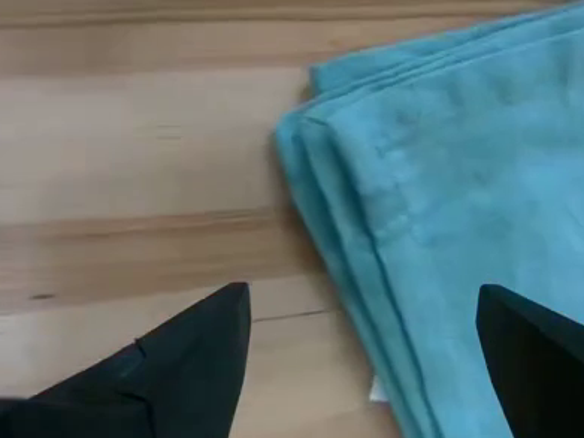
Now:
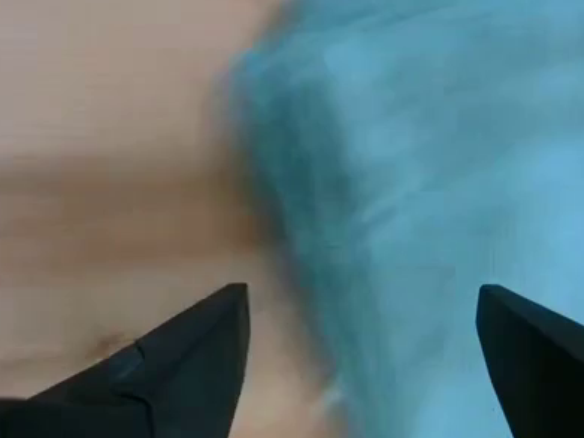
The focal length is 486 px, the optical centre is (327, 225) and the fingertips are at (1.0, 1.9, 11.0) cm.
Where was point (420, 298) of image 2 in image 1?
[445, 307]
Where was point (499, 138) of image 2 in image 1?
[497, 159]
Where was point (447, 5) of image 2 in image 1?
[438, 59]
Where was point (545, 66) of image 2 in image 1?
[529, 99]
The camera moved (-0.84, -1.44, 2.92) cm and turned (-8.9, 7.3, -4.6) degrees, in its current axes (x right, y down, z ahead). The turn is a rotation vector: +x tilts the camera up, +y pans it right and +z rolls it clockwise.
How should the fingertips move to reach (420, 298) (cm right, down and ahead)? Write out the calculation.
Same point in image 1: (445, 307)
Lens distortion: small
Without the rotation = (445, 307) rotated by (8.9, -7.3, 4.6) degrees = (376, 236)
Parallax in y = 236 - 298 = -62 px
Pixels from centre = 236 - 225 = 11 px
Depth = (focal length · move down - pixels from centre · move ahead) / parallax = (486 · (-1.44) - 11 · 2.92) / (-62) = (-699.84 - 32.12) / (-62) = -731.96 / (-62) = 11.8 cm
Right of the camera = (x - centre x) · depth / focal length = (420 - 327) · 11.8 / 486 = 2.3 cm
Down from the camera = (y - centre y) · depth / focal length = (298 - 225) · 11.8 / 486 = 1.8 cm
Offset = (right, down, depth) - fingertips = (2.3, 1.8, 11.8) - (1.0, 1.9, 11.0) = (1.3, -0.1, 0.8) cm
Between the fingers? maybe
